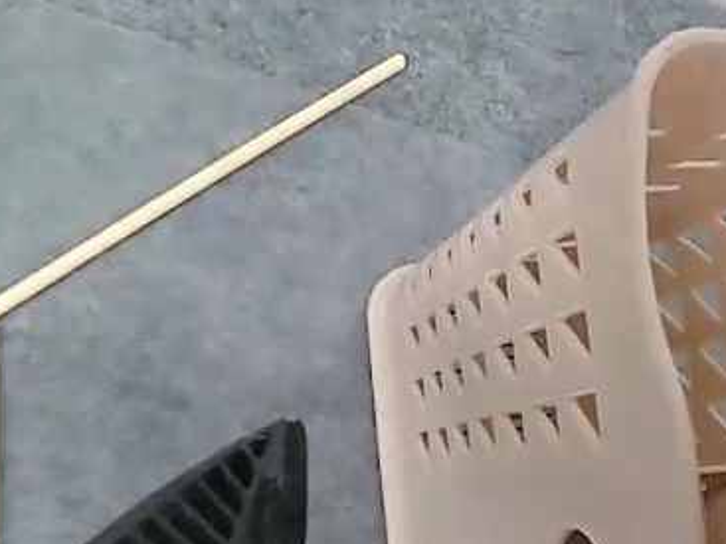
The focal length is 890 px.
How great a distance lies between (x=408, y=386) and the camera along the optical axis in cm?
26.8

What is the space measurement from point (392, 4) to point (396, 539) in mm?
193

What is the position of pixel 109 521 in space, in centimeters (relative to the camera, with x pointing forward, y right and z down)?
(27.2, -7.7, 7.6)

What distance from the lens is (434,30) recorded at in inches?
13.30

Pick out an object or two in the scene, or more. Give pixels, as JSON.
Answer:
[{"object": "basket", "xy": [675, 279]}]

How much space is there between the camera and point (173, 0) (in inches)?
12.57

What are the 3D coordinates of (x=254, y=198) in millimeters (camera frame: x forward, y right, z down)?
(307, -37, -25)

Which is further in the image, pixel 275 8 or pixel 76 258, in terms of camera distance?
pixel 275 8

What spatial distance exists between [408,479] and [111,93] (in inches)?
6.39

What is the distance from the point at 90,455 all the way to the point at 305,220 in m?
0.104

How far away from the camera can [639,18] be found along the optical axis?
35.8 cm

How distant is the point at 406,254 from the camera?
0.313 m

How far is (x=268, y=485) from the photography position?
116 mm

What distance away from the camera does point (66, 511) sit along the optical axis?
0.887 ft

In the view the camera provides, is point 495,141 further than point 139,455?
Yes

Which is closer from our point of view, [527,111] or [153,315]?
[153,315]

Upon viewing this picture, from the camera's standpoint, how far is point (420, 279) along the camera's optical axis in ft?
0.863

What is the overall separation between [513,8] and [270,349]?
6.44 inches
